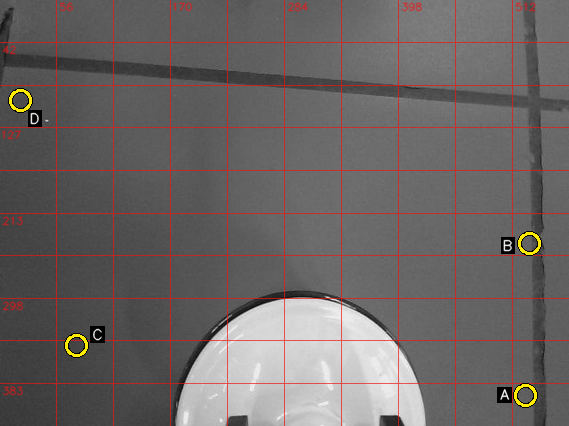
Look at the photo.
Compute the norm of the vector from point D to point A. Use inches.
16.1 in

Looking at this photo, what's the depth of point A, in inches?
11.2 in

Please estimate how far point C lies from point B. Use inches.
12.7 in

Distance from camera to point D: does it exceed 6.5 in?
yes

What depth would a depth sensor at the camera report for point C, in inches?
10.6 in

